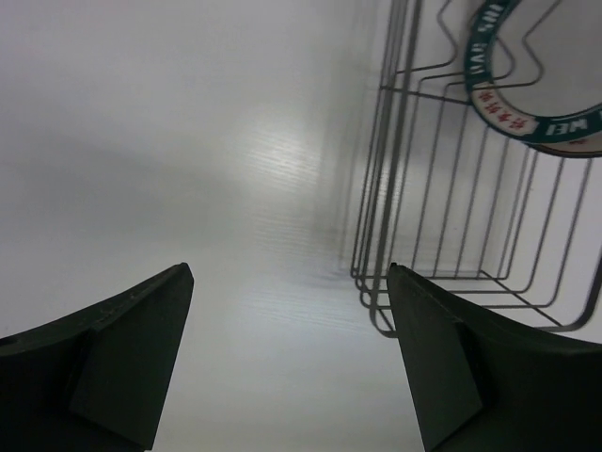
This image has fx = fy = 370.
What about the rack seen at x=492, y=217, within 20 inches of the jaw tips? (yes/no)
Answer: yes
